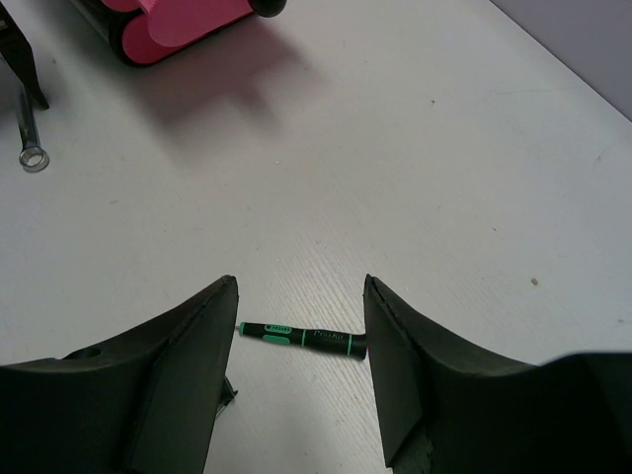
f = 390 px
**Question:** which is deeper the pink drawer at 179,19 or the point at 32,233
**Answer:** It's the point at 32,233.

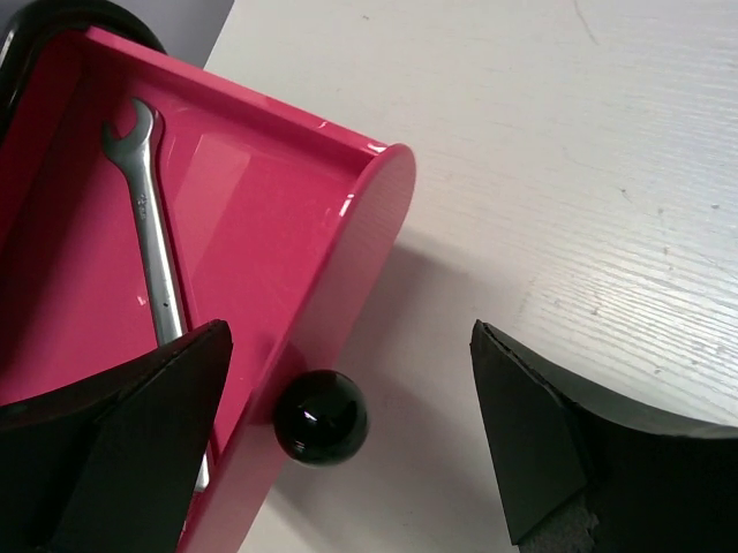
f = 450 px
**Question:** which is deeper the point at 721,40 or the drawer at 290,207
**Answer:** It's the point at 721,40.

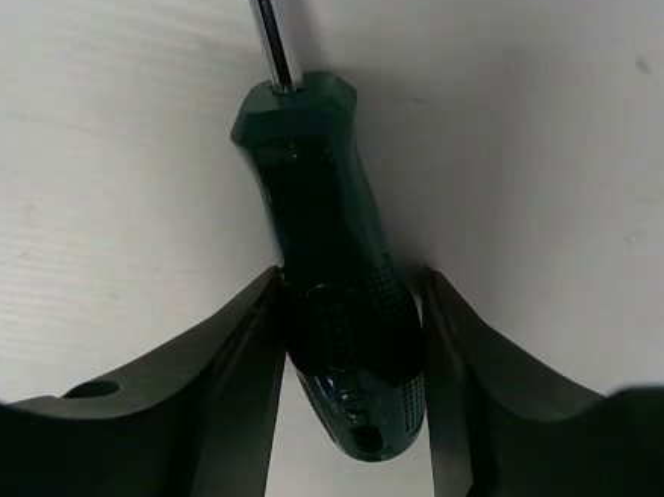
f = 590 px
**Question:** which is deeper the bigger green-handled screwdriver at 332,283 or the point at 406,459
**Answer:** It's the point at 406,459.

